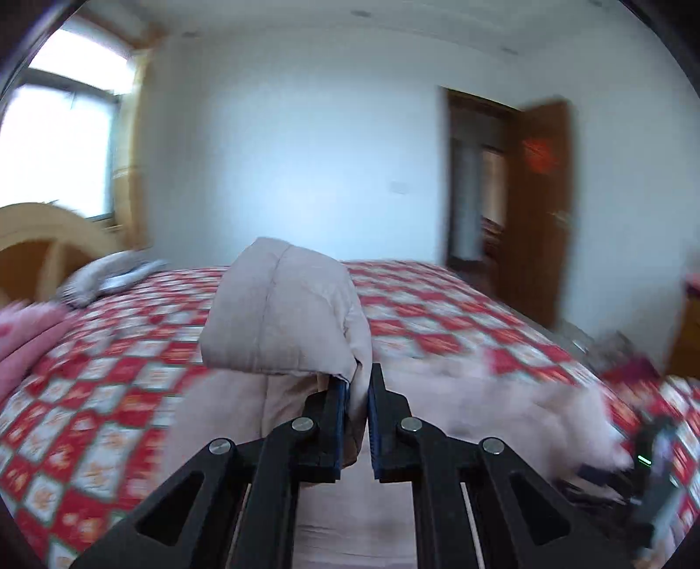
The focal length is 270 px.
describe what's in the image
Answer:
A black gripper holds a folded piece of pale beige fabric over a bed with a red and white checked cover, in a bedroom with a window on the left and an open door on the right.
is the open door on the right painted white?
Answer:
No, the open door is brown.
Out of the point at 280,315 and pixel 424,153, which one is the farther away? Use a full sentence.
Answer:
Between pixel 424,153 and the point at 280,315, the one that lies farther from the camera is pixel 424,153.
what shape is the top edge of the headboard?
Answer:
It's curved, like an arch.
